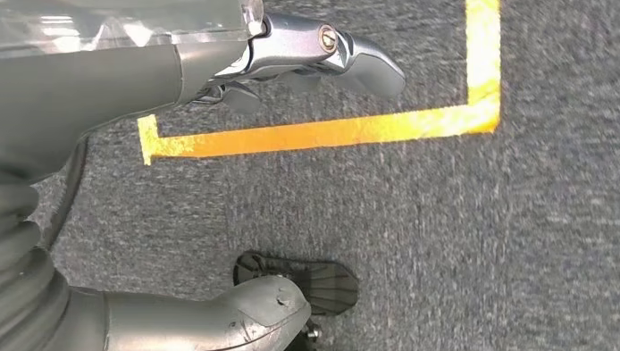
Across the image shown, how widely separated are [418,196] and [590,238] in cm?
9.2

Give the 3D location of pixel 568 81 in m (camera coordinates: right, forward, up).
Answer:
(0.132, 0.199, 0.048)

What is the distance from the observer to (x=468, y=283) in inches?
9.02

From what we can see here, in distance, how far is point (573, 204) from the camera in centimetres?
20.8

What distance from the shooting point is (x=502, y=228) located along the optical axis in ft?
0.718

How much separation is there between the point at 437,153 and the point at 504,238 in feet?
0.200

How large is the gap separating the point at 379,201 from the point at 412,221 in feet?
0.074

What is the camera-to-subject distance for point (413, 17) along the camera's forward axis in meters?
0.212

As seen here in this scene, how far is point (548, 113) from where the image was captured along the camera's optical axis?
20.4cm

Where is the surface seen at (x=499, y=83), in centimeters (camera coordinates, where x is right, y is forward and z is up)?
(10.1, 20.7, 4.9)

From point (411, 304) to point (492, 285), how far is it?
49mm

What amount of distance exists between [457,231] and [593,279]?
7.4 centimetres

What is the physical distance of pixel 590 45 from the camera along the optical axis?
194 mm

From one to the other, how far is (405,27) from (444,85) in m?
0.038

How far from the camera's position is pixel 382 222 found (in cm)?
23.6

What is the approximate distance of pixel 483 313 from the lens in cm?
23.0

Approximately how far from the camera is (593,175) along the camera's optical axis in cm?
20.3

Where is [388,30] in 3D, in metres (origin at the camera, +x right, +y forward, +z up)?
(0.043, 0.217, 0.080)
